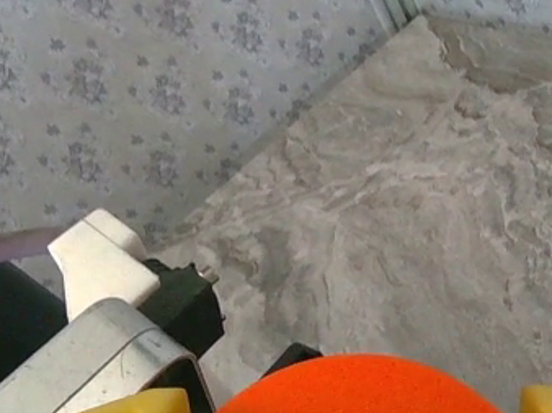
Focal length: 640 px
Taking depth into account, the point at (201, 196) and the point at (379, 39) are 31 centimeters apart.
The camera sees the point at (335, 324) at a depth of 49 centimeters.
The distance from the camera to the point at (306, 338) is 49 centimeters.
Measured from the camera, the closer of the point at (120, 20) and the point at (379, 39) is the point at (120, 20).
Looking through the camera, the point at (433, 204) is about 52 centimeters away.
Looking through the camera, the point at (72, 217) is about 72 centimeters away.
